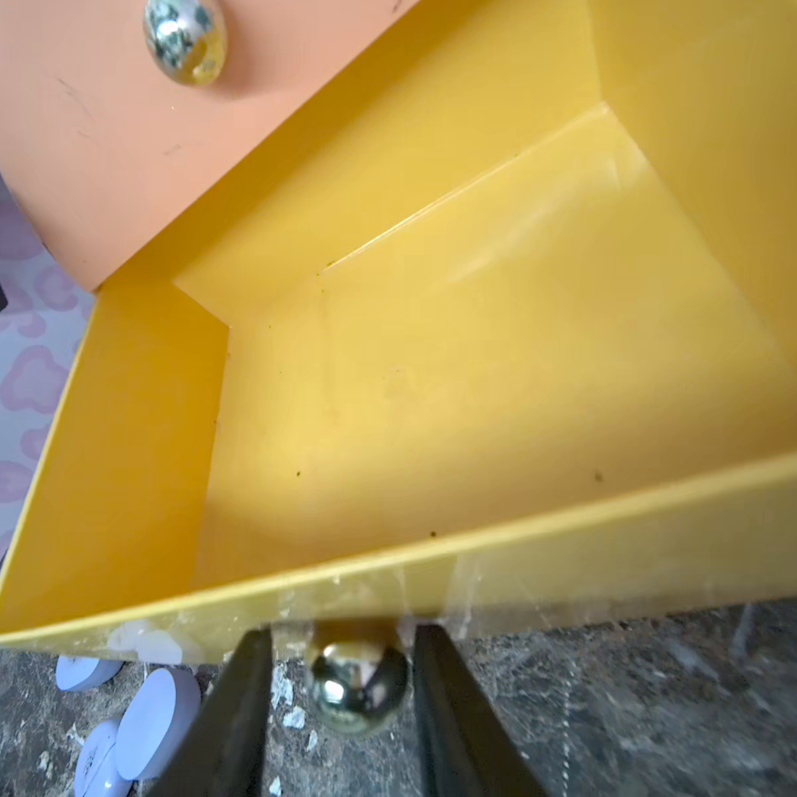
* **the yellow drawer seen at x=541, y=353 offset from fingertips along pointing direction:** 72 millimeters
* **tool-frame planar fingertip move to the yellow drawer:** right: 65 millimeters / up: 37 millimeters
